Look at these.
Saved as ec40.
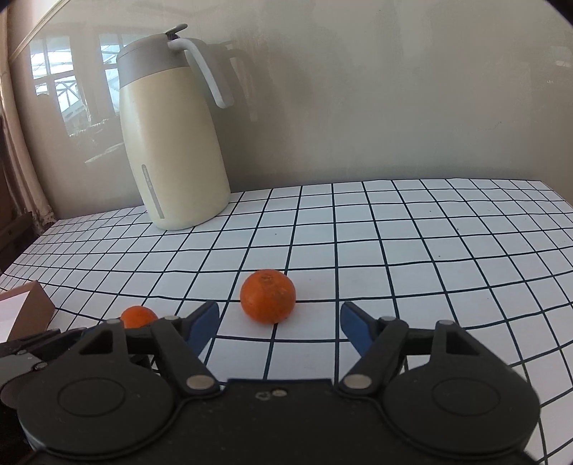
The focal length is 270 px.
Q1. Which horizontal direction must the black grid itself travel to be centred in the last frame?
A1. left

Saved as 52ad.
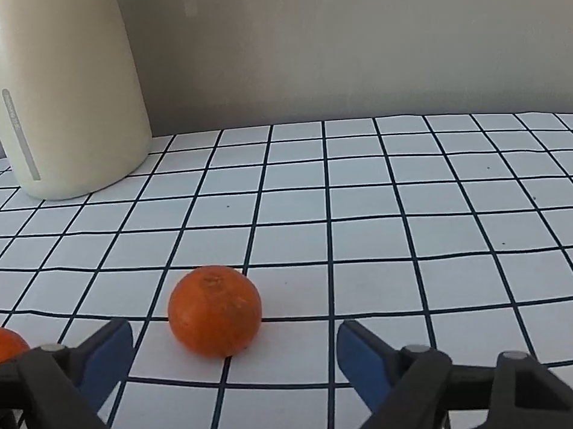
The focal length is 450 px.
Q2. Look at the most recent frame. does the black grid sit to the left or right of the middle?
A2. right

